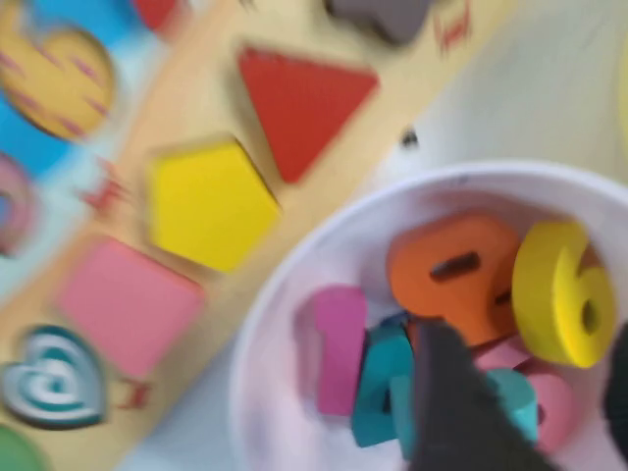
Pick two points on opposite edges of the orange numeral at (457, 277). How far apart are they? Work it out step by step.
Physical span ≈ 3.5 cm
Edge pixels: (388, 275), (510, 280)
Span in the image = √((510 − 388)² + (280 − 275)²) = 122 px
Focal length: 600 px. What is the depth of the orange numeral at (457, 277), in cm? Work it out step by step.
Distance from the camera = focal length × physical span ÷ span in the image = 600 × 3.5 ÷ 122 = 17.2 cm
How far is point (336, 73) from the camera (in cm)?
15.9
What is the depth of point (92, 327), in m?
0.181
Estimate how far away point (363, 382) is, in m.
0.182
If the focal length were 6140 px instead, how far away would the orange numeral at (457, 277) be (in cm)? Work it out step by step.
Distance from the camera = focal length × physical span ÷ span in the image = 6140 × 3.5 ÷ 122 = 176.1 cm
